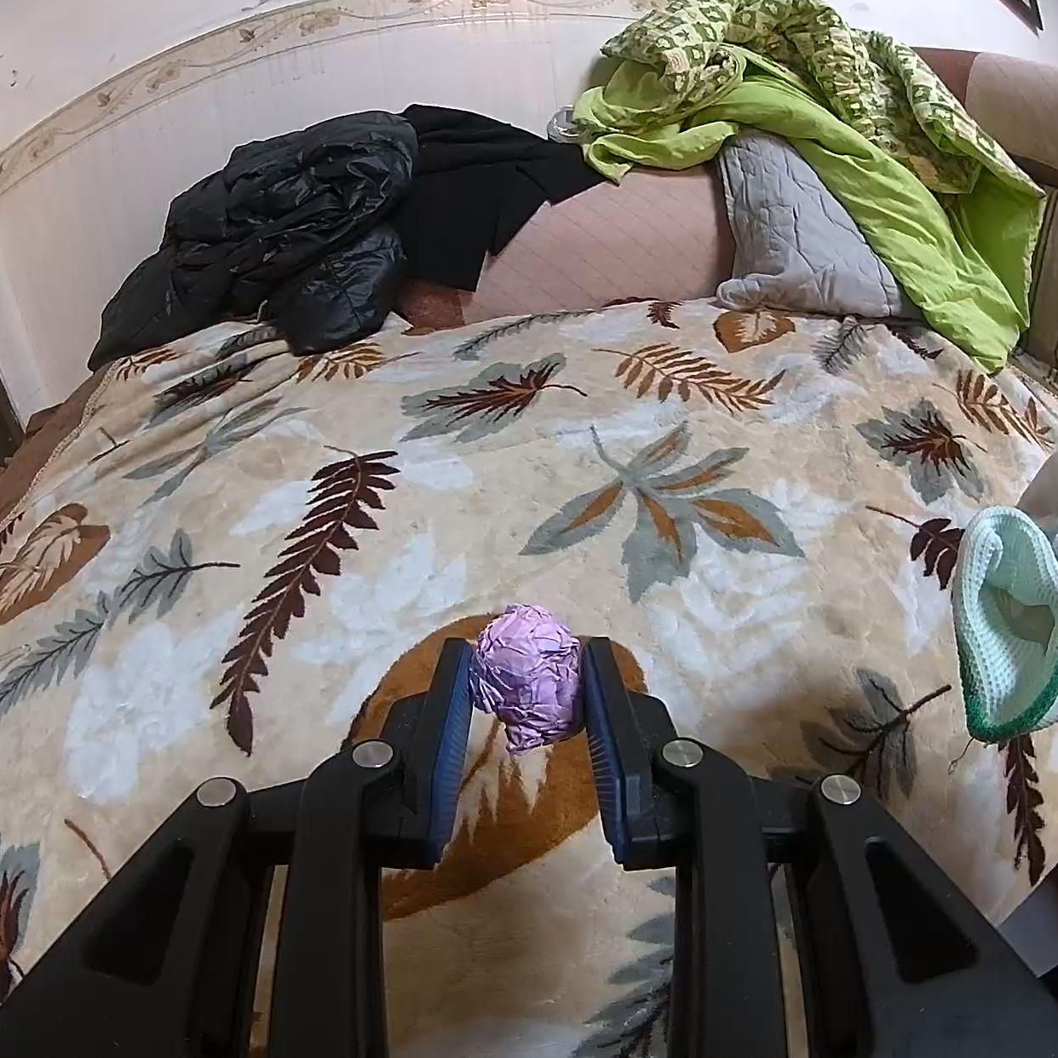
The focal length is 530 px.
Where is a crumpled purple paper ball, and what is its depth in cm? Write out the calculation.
Pixel: (528, 676)
Edge pixels: (471, 680), (581, 680)
Size in the image = 581 - 471 = 110 px
Physical size ≈ 2.4 cm
Distance from the camera = focal length * physical size / size in the image = 530 * 2.4 / 110 = 11.6 cm
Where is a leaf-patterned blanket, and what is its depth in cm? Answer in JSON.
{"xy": [445, 479], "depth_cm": 33.8}
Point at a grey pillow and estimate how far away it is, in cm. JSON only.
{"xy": [796, 241], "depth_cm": 52.9}
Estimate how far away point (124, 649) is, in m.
0.216
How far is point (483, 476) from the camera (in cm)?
33.7
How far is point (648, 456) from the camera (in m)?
0.339
